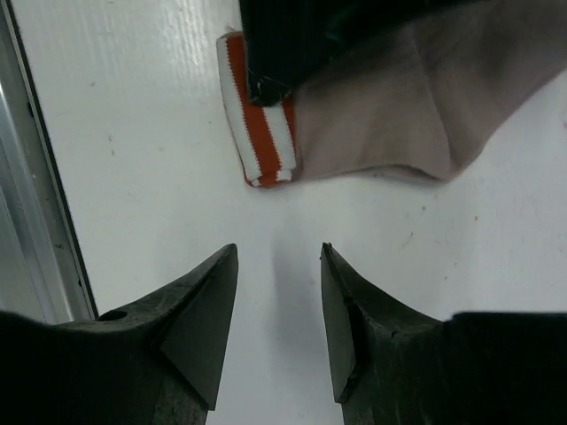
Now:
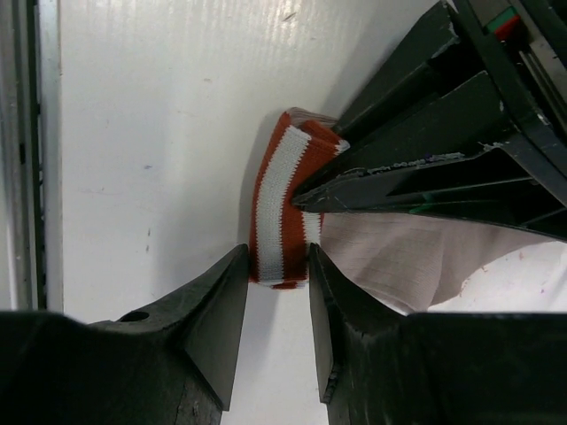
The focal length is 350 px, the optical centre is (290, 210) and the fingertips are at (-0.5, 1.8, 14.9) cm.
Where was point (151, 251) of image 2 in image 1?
[118, 154]
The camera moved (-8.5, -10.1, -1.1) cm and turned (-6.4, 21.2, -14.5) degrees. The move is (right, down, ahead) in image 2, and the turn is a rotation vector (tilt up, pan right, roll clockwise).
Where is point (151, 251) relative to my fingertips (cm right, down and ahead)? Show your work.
Match in image 1: (118, 154)
Lens distortion: small
With the camera's turn undone = (118, 154) rotated by (6.4, -21.2, 14.5) degrees = (-64, 11)
Disparity in y = 11 - 251 = -240 px
Pixels from centre = 11 - 210 = -199 px
Depth = (focal length × move down - pixels from centre × move ahead) / disparity = (350 × (-10.1) - (-199) × (-1.1)) / (-240) = (-3535 - 218.9) / (-240) = -3753.9 / (-240) = 15.6 cm
Right of the camera = (x - centre x) × depth / focal length = (151 - 290) × 15.6 / 350 = -6.2 cm
Down from the camera = (y - centre y) × depth / focal length = (251 - 210) × 15.6 / 350 = 1.8 cm
From the fingertips = (right, down, depth) - fingertips = (-6.2, 1.8, 15.6) - (-0.5, 1.8, 14.9) = (-5.7, 0.0, 0.7) cm
Would closing now pinch that exact spot? no
